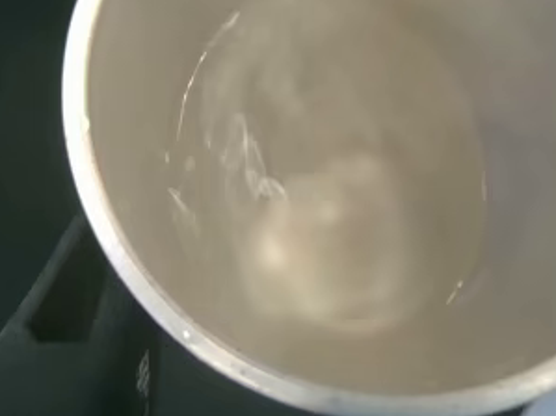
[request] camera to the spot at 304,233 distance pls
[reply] Maybe 4.9 inches.
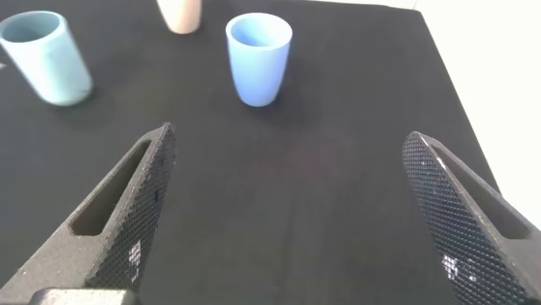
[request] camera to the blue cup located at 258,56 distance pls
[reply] Maybe 14.4 inches.
